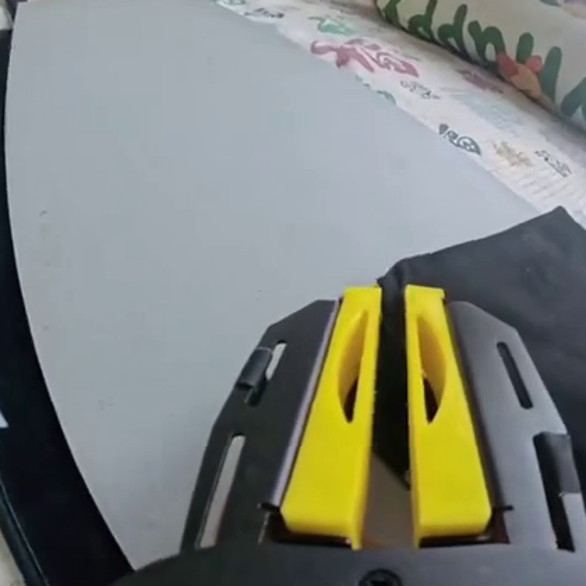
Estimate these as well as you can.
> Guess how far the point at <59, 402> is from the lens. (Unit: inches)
13.9 inches
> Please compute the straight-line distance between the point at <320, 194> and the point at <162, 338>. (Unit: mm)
335 millimetres
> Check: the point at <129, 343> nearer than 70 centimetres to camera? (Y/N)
Y
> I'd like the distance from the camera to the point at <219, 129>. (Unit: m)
0.704 metres
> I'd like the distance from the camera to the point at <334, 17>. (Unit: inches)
65.9 inches
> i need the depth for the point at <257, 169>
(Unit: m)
0.632 metres
